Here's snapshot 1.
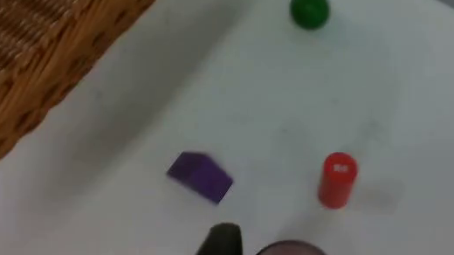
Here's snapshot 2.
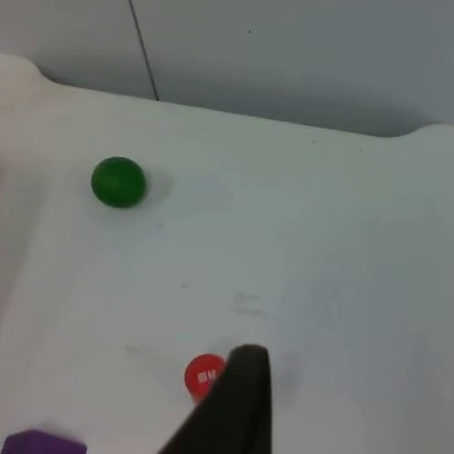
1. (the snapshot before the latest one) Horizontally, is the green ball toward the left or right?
right
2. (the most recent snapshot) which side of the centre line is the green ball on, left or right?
left
